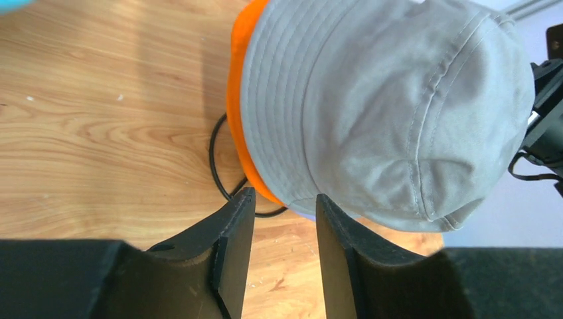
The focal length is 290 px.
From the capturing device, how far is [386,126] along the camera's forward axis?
0.544 feet

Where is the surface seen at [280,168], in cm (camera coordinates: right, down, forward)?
(-0.5, 0.5, 23.3)

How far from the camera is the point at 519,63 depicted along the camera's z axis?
0.164 metres

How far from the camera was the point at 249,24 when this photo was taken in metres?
0.218

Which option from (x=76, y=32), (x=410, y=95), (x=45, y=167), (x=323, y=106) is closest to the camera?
(x=410, y=95)

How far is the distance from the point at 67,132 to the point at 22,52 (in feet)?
0.227

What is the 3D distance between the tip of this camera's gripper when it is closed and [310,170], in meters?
0.070

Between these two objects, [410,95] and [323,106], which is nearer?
[410,95]

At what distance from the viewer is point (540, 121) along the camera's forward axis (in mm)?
276

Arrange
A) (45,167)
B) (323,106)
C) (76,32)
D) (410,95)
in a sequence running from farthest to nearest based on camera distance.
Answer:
1. (76,32)
2. (45,167)
3. (323,106)
4. (410,95)

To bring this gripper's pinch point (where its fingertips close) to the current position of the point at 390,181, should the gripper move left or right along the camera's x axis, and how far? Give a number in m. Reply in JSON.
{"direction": "right", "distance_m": 0.065}

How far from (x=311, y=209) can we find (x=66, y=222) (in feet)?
0.645

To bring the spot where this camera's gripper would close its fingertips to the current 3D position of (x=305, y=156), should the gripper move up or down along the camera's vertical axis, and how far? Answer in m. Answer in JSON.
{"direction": "up", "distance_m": 0.023}

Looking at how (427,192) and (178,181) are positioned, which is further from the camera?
(178,181)

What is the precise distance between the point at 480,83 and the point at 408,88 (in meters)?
0.035

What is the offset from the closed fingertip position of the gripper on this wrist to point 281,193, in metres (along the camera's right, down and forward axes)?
(-0.004, 0.008, 0.100)

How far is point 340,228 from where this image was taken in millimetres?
95

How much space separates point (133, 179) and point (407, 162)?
0.763 ft

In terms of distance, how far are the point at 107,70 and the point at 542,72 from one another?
419 millimetres

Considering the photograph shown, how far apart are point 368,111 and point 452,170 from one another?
59 millimetres

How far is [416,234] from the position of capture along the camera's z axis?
0.597 meters

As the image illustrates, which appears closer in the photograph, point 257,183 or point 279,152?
point 279,152

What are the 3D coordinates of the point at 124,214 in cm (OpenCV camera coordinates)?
(-14.3, 4.6, 25.1)

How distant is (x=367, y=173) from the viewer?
0.590 ft

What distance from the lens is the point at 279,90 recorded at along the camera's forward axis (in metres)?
0.207

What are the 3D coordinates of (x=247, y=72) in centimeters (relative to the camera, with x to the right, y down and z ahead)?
(-2.9, -6.6, 21.1)

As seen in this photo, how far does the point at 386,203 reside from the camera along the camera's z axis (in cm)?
18.7
